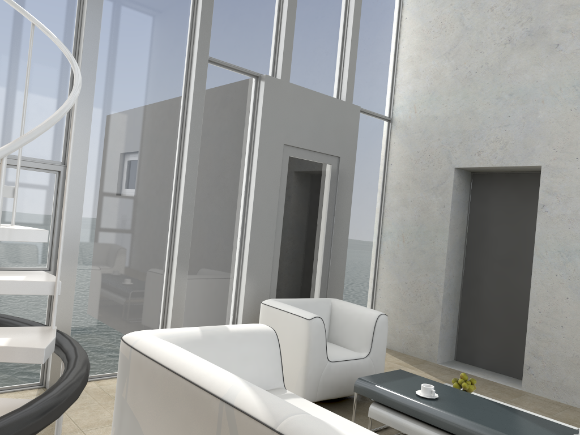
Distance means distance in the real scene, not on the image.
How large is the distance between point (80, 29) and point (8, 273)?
214 cm

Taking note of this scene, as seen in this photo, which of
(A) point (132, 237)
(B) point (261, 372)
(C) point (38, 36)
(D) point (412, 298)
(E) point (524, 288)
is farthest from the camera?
(D) point (412, 298)

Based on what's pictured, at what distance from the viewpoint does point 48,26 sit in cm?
354

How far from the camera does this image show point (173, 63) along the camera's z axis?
4.17 meters

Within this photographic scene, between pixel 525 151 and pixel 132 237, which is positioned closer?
pixel 132 237

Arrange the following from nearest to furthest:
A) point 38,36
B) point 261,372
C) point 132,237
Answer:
point 261,372, point 38,36, point 132,237

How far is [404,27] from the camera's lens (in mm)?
6022

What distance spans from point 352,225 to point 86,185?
299cm

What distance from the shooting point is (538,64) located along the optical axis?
15.7ft

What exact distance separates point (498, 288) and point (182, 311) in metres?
3.26

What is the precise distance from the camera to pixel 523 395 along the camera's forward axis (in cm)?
451

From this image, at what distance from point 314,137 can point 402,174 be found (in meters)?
1.35

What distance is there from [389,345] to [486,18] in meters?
3.72

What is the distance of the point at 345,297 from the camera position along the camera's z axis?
5723 millimetres

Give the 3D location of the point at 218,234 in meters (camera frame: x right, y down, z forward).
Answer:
(-0.65, 0.16, 4.56)

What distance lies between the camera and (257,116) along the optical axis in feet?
15.5

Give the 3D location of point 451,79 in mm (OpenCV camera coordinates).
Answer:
(1764, -1504, 5479)

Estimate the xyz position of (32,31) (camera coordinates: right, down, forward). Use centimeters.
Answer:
(-134, -97, 261)

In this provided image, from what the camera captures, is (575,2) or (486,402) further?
(575,2)

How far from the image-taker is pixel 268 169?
15.6 ft

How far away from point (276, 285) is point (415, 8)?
3657mm

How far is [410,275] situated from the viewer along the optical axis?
18.6 ft

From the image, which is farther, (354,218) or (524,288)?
(354,218)
